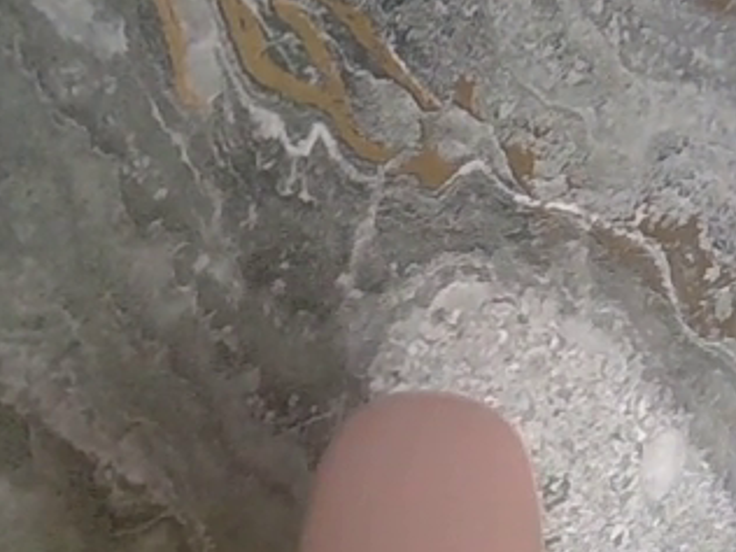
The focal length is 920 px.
Say how far the surface at <704, 126> is from the surface at <164, 490>.
[a] 10 cm [b] 7 cm
[a] 10 cm
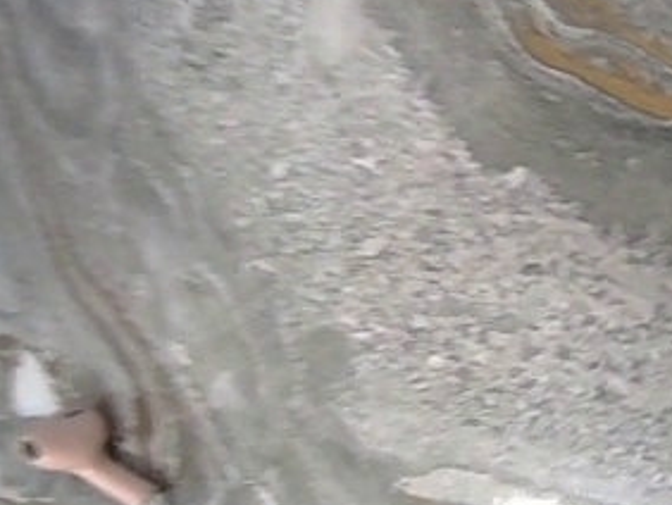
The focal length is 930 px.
Say how far the surface at <229, 394> is from the surface at <39, 103>.
[a] 4 cm [b] 8 cm [c] 1 cm [d] 2 cm
[b] 8 cm
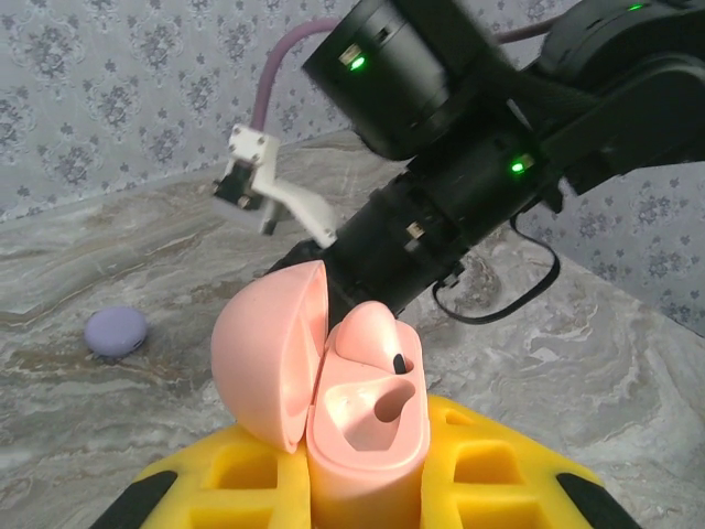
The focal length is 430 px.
Say how far the surface at <15, 347> is from the surface at <480, 151>.
[a] 27 cm [b] 40 cm
[b] 40 cm
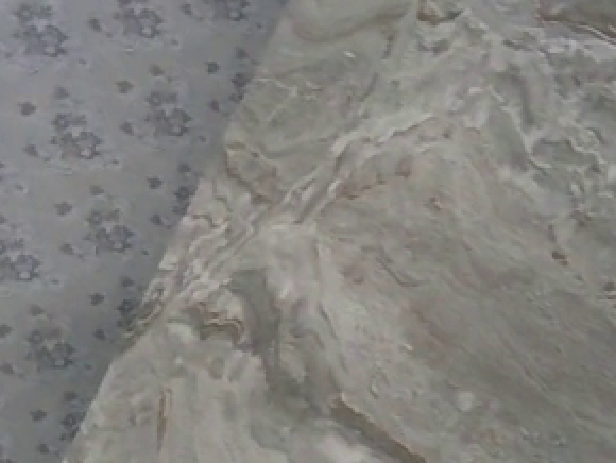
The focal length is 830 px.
Say how far the surface at <457, 13> is from the surface at <578, 26>.
[a] 3 cm [b] 10 cm [c] 6 cm
[b] 10 cm
